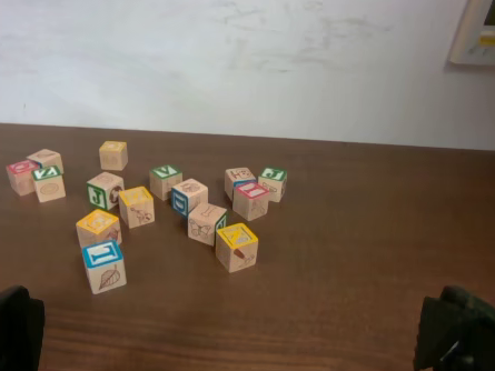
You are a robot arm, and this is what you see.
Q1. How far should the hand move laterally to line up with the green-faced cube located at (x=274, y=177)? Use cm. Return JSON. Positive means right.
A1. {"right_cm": 7.2}

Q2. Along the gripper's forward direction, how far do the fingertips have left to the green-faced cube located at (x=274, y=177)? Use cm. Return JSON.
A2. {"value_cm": 32.7}

